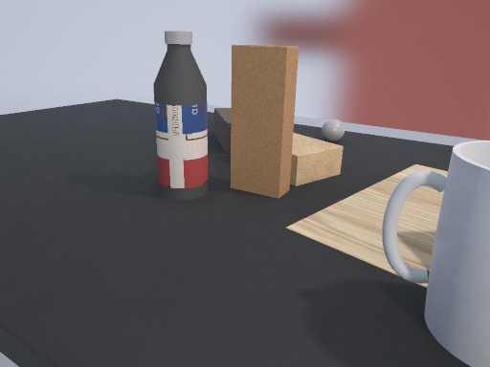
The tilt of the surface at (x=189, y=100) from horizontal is 90°.
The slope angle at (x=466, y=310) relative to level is 87°.
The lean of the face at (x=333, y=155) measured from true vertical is 0°.
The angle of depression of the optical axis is 20°.
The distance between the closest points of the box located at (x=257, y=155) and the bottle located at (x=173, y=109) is 2.9 centimeters.
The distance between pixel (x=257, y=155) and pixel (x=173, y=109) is 11.3 centimeters.
